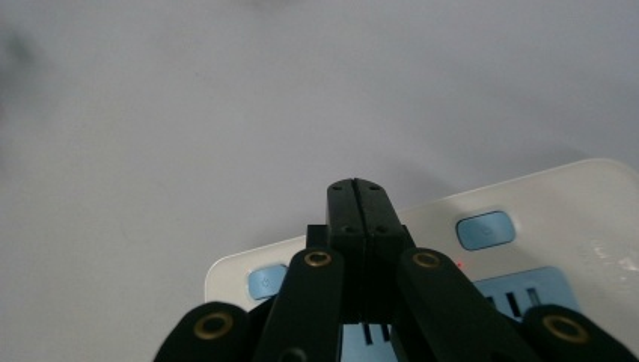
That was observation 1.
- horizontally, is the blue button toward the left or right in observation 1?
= right
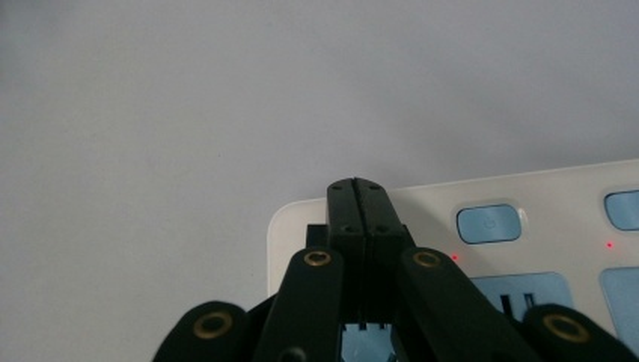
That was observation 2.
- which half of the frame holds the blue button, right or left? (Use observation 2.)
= right
